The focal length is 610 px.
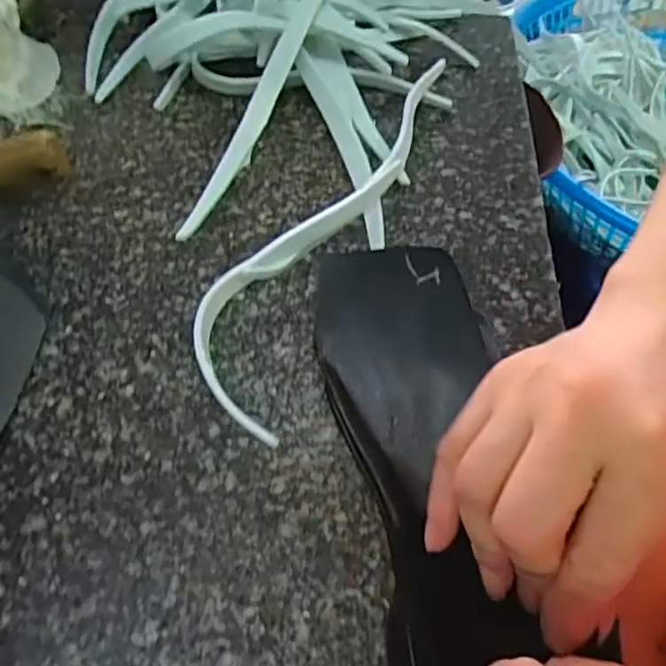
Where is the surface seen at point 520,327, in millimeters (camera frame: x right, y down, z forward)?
(91, -3, 298)

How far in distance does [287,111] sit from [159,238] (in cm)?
12.4

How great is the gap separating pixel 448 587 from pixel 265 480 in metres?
0.082

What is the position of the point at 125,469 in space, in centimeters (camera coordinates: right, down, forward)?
(-8.5, 5.6, 25.2)

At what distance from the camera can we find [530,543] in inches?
7.47

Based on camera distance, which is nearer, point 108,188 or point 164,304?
point 164,304

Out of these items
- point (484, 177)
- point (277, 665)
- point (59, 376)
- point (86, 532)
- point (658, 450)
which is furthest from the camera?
point (484, 177)

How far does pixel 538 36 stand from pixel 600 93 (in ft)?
0.402

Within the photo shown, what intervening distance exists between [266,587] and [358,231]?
0.185 m

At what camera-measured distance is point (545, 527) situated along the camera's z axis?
189 millimetres

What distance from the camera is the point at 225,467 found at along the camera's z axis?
255mm

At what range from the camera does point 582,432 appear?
18.9cm

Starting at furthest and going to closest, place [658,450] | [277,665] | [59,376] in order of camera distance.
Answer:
1. [59,376]
2. [277,665]
3. [658,450]

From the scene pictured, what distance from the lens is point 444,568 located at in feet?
0.758

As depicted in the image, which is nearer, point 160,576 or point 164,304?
point 160,576

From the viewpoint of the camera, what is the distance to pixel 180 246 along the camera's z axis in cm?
31.7

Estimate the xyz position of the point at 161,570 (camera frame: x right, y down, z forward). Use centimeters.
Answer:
(-6.4, 8.9, 23.1)

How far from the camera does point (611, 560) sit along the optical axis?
0.187m

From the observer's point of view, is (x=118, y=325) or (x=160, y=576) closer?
(x=160, y=576)

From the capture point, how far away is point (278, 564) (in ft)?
0.768

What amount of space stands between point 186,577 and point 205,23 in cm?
29.4

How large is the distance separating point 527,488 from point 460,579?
0.058 metres

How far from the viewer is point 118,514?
24.2cm
